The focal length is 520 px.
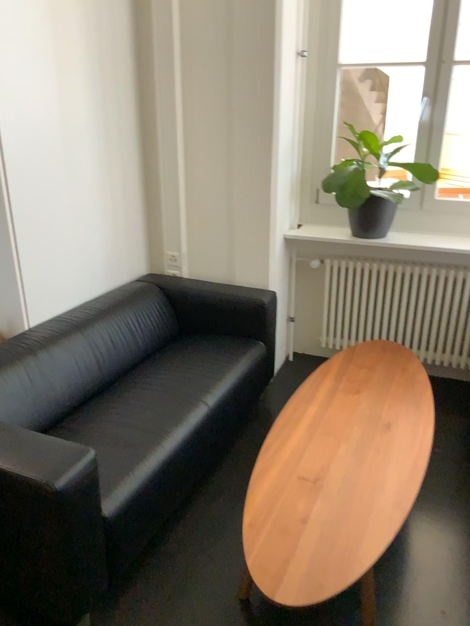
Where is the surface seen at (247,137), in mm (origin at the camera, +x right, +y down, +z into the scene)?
(71, -909, 2787)

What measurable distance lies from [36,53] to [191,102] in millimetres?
874

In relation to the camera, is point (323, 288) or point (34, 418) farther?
point (323, 288)

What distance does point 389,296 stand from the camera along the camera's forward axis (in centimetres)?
314

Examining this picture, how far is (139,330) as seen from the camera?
272 cm

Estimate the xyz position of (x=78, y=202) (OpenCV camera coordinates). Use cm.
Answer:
(-79, -52, 262)

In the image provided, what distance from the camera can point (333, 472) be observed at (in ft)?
5.88

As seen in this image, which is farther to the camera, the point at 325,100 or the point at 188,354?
the point at 325,100

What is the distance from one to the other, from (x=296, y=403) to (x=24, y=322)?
1.27m

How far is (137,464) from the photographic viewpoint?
1804 millimetres

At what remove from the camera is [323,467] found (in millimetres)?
1820

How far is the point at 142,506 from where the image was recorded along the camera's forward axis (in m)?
1.83

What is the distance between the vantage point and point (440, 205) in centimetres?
306

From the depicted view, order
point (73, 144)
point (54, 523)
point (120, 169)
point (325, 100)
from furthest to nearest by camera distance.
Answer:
point (325, 100) → point (120, 169) → point (73, 144) → point (54, 523)

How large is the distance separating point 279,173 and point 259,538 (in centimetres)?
196

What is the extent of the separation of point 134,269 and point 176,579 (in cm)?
184

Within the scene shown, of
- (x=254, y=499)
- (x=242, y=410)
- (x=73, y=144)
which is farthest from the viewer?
(x=242, y=410)

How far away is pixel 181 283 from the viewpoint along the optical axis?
9.68 ft

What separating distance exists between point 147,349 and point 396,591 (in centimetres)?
161

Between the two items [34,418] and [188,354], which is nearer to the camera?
[34,418]

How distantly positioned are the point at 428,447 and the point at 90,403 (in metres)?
1.39

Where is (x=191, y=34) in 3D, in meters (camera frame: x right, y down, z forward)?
(-0.23, -1.43, 2.72)

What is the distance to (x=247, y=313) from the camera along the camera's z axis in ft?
9.29
